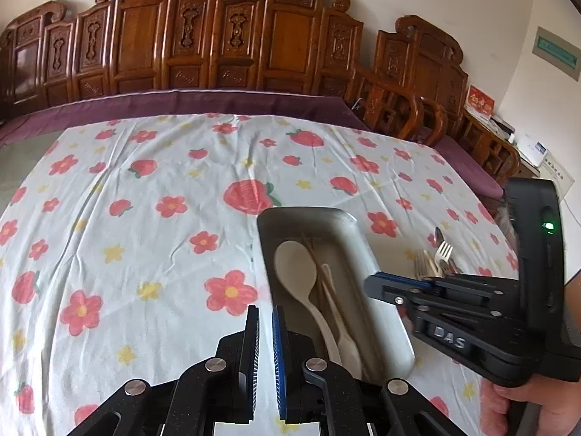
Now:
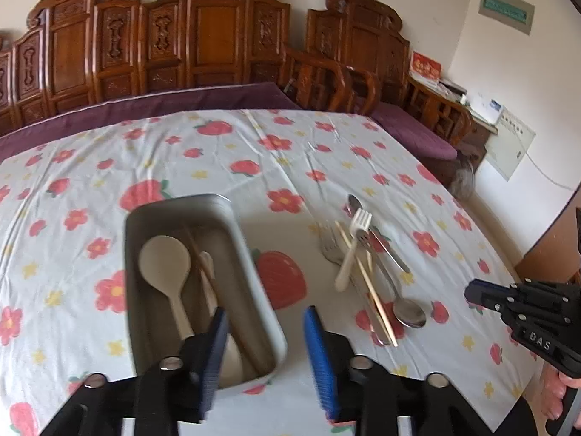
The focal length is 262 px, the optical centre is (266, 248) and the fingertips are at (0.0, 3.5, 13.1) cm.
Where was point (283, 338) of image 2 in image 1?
[412, 350]
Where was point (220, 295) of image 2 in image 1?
[340, 307]
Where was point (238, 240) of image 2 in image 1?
[361, 256]
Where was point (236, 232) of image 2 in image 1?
[359, 248]
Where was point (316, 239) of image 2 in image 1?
[412, 265]
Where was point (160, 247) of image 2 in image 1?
[293, 253]
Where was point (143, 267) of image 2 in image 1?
[279, 271]
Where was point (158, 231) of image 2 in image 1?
[285, 236]
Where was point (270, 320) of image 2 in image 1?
[397, 333]
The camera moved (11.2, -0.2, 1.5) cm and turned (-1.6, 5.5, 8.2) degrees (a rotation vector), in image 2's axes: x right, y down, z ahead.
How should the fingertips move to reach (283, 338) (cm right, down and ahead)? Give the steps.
Same point in image 1: (412, 350)
Lens distortion: too large to triangulate
Depth by eye ~ 19.8 cm
Right of the camera ~ 1.3 cm
Down from the camera ~ 7.1 cm
From the fingertips = (right, down, depth) - fingertips = (1.3, 7.1, 19.8) - (0.0, 3.5, 13.1) = (1.3, 3.6, 6.7) cm
Would closing now pinch that exact spot? no
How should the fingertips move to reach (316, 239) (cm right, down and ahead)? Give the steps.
Same point in image 1: (412, 265)
Lens distortion: too large to triangulate
Depth by eye ~ 34.4 cm
Right of the camera = (x - centre x) * depth / focal length = (316 - 266) * 34.4 / 262 = 6.6 cm
Down from the camera = (y - centre y) * depth / focal length = (239 - 248) * 34.4 / 262 = -1.2 cm
From the fingertips = (right, down, depth) - fingertips = (6.6, -1.2, 34.4) - (0.0, 3.5, 13.1) = (6.6, -4.7, 21.3) cm
Would closing now pinch that exact spot? no
